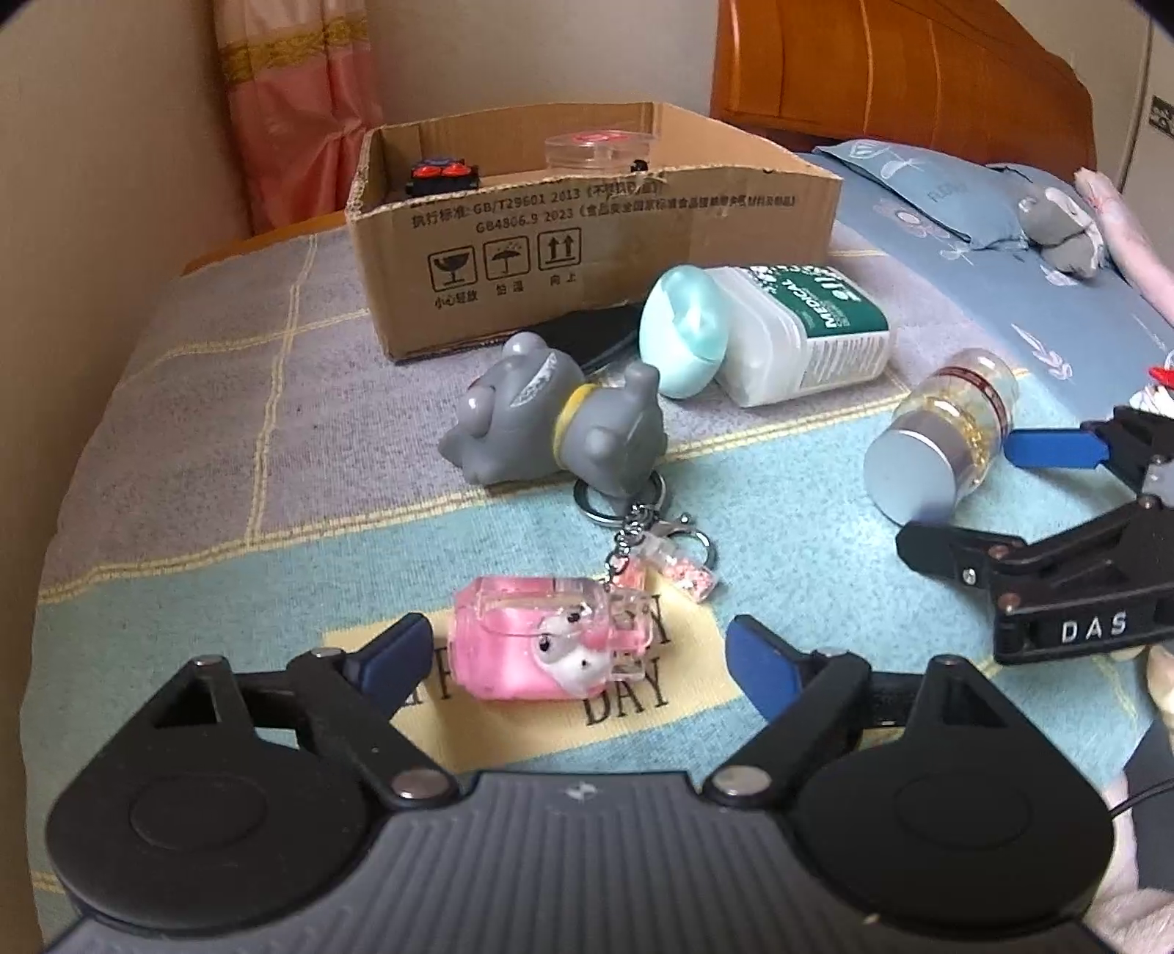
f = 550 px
Operator: Between the grey toy at pixel (532, 419) and the pink keychain at pixel (527, 637), which is further from where the shot was taken?
Robot: The grey toy
Operator: How wide is the pink keychain at pixel (527, 637) where the fingers would close on it?
Robot: 0.031 m
Operator: Compute the real length of the pink keychain at pixel (527, 637).
Robot: 0.051 m
Operator: Measure how far the pink keychain at pixel (527, 637) and the grey toy at pixel (532, 419) are from each other.
Robot: 0.071 m
